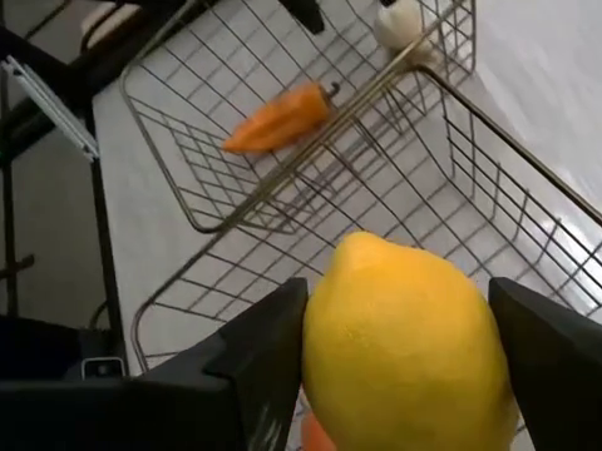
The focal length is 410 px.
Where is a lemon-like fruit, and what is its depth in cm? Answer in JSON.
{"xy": [408, 387], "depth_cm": 8.0}
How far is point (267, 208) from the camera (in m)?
0.432
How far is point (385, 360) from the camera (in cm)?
8.1
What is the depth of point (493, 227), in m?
0.337
